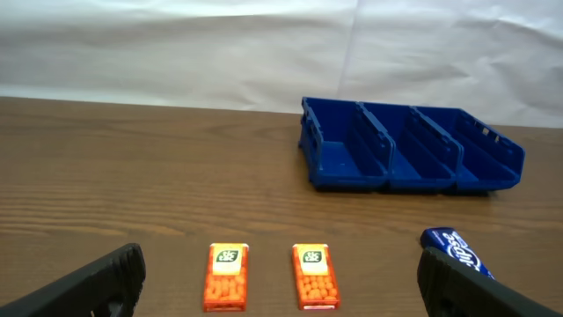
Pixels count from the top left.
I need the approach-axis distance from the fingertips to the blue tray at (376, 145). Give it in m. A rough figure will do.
Approximately 0.31 meters

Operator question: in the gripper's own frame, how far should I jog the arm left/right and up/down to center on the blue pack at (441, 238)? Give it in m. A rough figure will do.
0.17 meters right; 0.14 meters down

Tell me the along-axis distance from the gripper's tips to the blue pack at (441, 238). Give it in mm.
Approximately 180 millimeters

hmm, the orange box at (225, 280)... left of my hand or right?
Left

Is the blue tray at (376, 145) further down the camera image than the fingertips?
No

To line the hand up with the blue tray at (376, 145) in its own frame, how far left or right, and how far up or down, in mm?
123 millimeters right; 90 millimeters down

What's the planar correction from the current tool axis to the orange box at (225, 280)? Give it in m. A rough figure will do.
0.05 meters left; 0.14 meters down

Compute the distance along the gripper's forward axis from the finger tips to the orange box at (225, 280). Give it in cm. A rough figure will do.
Approximately 11 centimeters

